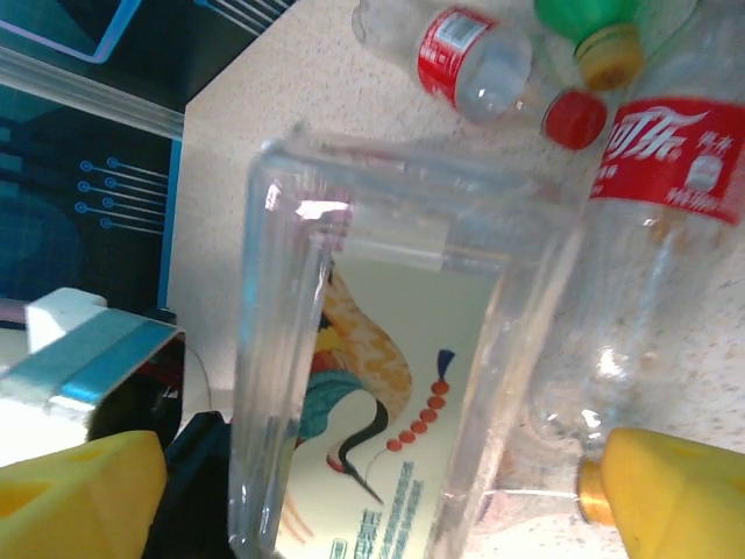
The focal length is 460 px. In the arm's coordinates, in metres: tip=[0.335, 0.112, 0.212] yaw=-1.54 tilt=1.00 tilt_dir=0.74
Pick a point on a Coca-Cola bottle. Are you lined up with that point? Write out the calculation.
Coca-Cola bottle: pixel (664, 214)
Going straight down, the gripper lands at: (663, 414)
Gap right in the picture: about 0.027 m
Gap up in the picture: about 0.083 m
Picture right, in the arm's axes = (cos(yaw), sin(yaw)) = (cos(-1.54), sin(-1.54)) = (0.031, -1.000)
Picture up, in the arm's axes = (-sin(yaw), cos(yaw)) = (1.000, 0.031)
Move = gap right * picture right + gap up * picture up = 0.027 * (0.031, -1.000) + 0.083 * (1.000, 0.031) = (0.084, -0.024) m
Goal = tip + move = (0.335, 0.112) + (0.084, -0.024) = (0.419, 0.088) m
Distance to move = sqrt(0.084^2 + (-0.024)^2) = 0.087 m
Lined up (within 0.02 m)? 0.087 >= 0.02, so no
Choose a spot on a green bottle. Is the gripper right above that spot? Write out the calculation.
Green bottle: pixel (609, 55)
Going straight down, the gripper lands at: (663, 414)
Gap right in the picture: about 0.012 m, ignoring height (the point only appears left of the landing spot because of the viewpoint)
Gap up in the picture: about 0.177 m
Picture right, in the arm's axes = (cos(yaw), sin(yaw)) = (cos(-1.54), sin(-1.54)) = (0.031, -1.000)
Picture up, in the arm's axes = (-sin(yaw), cos(yaw)) = (1.000, 0.031)
Move = gap right * picture right + gap up * picture up = 0.012 * (0.031, -1.000) + 0.177 * (1.000, 0.031) = (0.177, -0.007) m
Goal = tip + move = (0.335, 0.112) + (0.177, -0.007) = (0.512, 0.105) m
Distance to move = sqrt(0.177^2 + (-0.007)^2) = 0.177 m
Lined up (within 0.02 m)? 0.177 >= 0.02, so no
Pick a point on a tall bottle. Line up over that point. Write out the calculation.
Tall bottle: pixel (467, 57)
Going straight down, the gripper lands at: (663, 414)
Gap right in the picture: about -0.060 m
Gap up in the picture: about 0.209 m
Picture right, in the arm's axes = (cos(yaw), sin(yaw)) = (cos(-1.54), sin(-1.54)) = (0.031, -1.000)
Picture up, in the arm's axes = (-sin(yaw), cos(yaw)) = (1.000, 0.031)
Move = gap right * picture right + gap up * picture up = -0.060 * (0.031, -1.000) + 0.209 * (1.000, 0.031) = (0.207, 0.066) m
Goal = tip + move = (0.335, 0.112) + (0.207, 0.066) = (0.542, 0.178) m
Distance to move = sqrt(0.207^2 + 0.066^2) = 0.217 m
Lined up before moving (within 0.02 m)? 0.217 >= 0.02, so no
